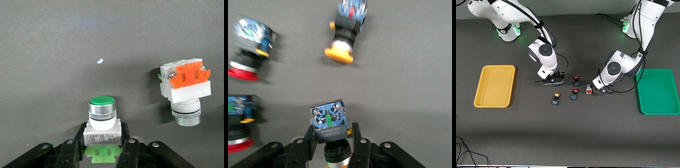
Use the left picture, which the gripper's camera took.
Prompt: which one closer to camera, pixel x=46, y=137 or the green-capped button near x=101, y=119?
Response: Going with the green-capped button near x=101, y=119.

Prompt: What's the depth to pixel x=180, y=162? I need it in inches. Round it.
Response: I'd say 3 inches.

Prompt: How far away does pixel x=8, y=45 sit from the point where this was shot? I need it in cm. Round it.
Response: Roughly 13 centimetres.

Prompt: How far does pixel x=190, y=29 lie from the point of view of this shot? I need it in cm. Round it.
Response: Its depth is about 14 centimetres.

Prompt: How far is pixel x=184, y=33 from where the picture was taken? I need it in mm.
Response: That's 138 millimetres.

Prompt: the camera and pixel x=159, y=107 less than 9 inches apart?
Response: Yep.

